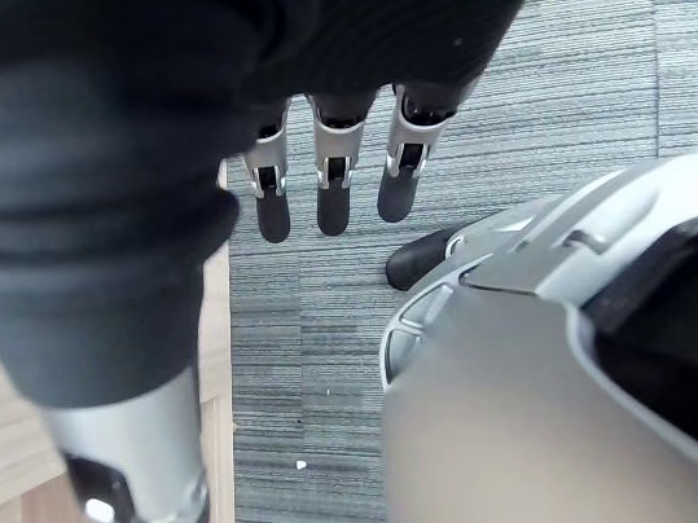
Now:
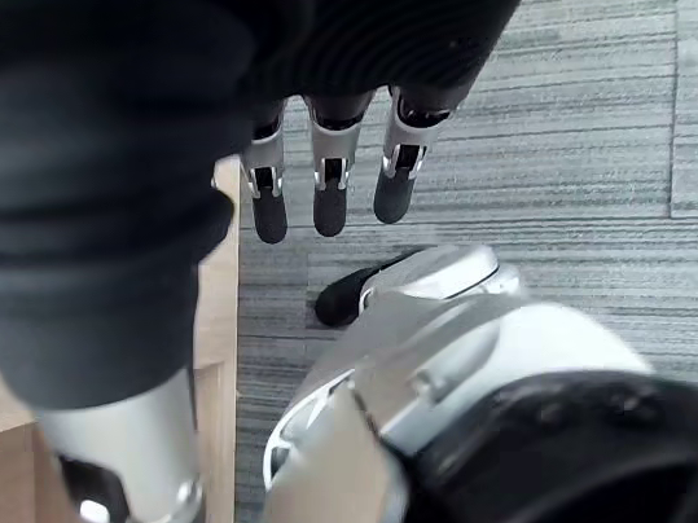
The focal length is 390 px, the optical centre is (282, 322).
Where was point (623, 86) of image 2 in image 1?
[606, 99]
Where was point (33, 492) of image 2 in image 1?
out of view
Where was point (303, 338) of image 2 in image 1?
[299, 365]
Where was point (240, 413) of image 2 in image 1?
[238, 446]
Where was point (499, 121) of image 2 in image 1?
[485, 138]
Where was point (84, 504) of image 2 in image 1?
on the gripper
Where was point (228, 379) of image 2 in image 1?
[224, 412]
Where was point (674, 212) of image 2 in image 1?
hidden
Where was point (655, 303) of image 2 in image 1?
hidden
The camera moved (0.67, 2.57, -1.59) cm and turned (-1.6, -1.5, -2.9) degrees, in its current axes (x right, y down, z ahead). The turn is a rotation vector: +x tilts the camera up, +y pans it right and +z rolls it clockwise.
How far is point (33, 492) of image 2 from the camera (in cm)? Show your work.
Match in image 1: out of view, so can't triangulate
Depth by eye ~ 68.5 cm
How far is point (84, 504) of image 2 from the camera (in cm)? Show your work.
Match in image 1: it moves with the camera, so can't triangulate
Depth by eye ~ 6.6 cm
